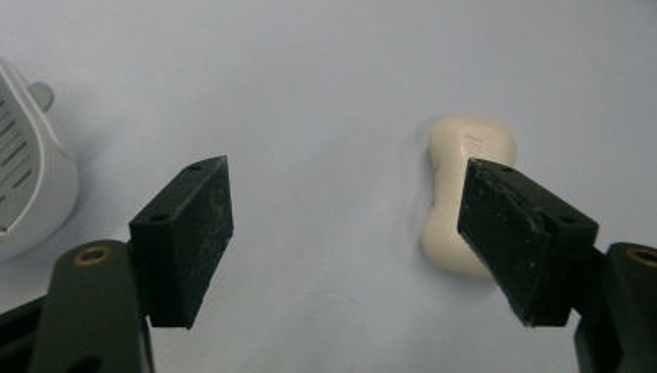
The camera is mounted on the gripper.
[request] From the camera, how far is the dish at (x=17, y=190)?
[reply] 7.2 inches
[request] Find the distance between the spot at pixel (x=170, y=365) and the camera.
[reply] 7.3 inches
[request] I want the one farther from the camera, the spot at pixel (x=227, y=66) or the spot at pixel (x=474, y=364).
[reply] the spot at pixel (x=227, y=66)
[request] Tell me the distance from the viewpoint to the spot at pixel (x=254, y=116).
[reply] 9.4 inches
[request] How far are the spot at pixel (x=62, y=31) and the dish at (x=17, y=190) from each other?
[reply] 5.8 inches
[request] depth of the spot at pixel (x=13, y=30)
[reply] 10.4 inches
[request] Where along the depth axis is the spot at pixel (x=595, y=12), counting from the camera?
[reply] 10.8 inches
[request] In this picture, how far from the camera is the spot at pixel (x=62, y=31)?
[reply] 10.4 inches
